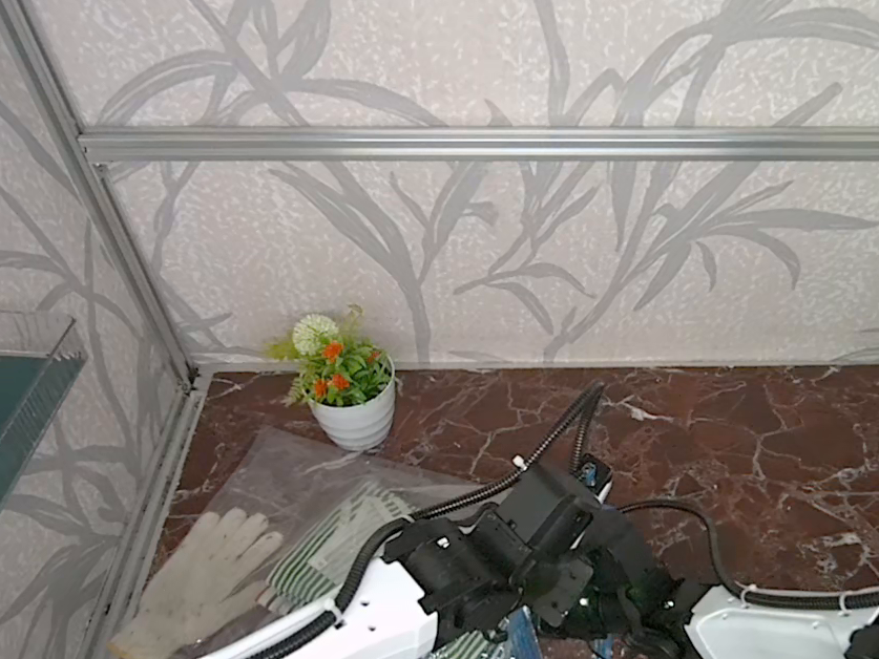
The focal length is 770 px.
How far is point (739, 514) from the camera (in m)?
1.066
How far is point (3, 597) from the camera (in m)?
0.861
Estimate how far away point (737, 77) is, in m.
0.922
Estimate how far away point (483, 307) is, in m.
1.191
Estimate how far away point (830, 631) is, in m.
0.540
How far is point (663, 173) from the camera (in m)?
1.020
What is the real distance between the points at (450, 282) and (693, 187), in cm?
37.2
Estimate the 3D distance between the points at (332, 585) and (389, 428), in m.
0.291
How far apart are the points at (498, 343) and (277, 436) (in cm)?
36.9
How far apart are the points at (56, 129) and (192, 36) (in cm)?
20.4
